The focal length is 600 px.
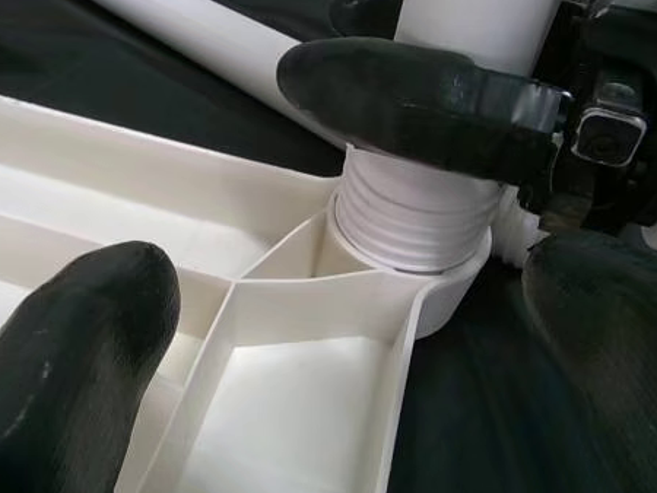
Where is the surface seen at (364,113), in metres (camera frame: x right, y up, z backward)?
(0.007, 0.028, -0.125)

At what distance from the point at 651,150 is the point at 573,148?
0.016 meters

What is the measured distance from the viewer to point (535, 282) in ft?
0.321

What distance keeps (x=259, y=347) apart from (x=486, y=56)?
0.318 feet

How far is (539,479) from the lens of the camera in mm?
166

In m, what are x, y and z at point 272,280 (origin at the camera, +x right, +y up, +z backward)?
(-0.015, -0.009, -0.155)

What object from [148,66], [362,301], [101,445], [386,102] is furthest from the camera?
[148,66]

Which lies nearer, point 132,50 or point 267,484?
point 267,484

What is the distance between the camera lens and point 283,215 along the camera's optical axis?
0.196 m

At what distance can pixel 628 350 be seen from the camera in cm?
7.7

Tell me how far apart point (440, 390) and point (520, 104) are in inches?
3.80

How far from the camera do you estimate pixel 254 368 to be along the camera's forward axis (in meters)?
0.165

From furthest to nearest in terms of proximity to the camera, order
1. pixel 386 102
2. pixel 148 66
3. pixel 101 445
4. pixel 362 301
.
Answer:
1. pixel 148 66
2. pixel 362 301
3. pixel 386 102
4. pixel 101 445

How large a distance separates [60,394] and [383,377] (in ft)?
0.388

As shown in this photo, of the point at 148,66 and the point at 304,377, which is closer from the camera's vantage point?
the point at 304,377

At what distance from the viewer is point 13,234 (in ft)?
0.527

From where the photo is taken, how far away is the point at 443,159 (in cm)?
13.0

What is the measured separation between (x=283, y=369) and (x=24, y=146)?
0.123 metres

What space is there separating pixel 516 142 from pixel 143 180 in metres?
0.130

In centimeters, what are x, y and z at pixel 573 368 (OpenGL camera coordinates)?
(3.5, -1.8, -8.9)

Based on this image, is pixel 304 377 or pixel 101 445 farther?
pixel 304 377

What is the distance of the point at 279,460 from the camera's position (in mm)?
154

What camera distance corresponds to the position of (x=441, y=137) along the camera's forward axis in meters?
0.122
